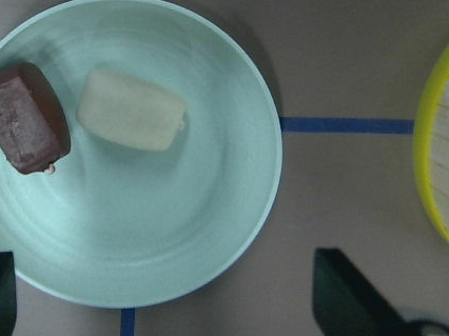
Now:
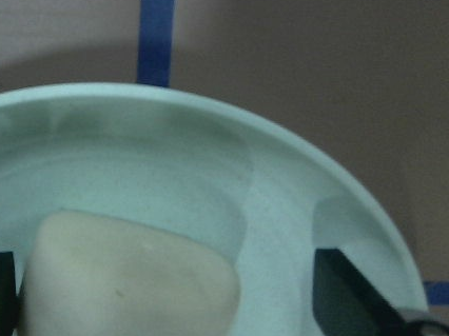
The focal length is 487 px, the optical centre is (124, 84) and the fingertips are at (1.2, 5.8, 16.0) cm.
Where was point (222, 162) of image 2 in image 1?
[177, 45]
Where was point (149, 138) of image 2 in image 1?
[141, 32]
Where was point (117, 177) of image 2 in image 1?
[126, 54]
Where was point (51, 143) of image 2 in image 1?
[93, 36]
